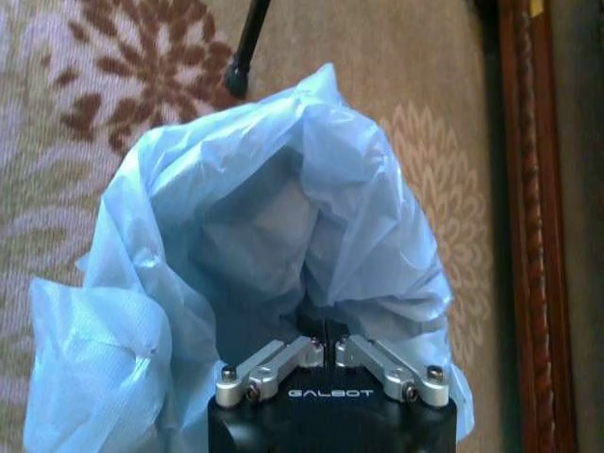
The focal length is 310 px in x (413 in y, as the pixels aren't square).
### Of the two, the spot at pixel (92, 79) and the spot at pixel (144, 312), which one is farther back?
the spot at pixel (92, 79)

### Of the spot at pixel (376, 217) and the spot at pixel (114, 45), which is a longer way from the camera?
the spot at pixel (114, 45)

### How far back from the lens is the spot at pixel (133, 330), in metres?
~0.12 metres

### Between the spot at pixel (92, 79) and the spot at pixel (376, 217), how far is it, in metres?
~0.33 metres

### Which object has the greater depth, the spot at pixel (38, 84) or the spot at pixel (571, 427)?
the spot at pixel (571, 427)

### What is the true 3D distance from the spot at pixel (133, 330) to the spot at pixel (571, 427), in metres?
~0.71 metres

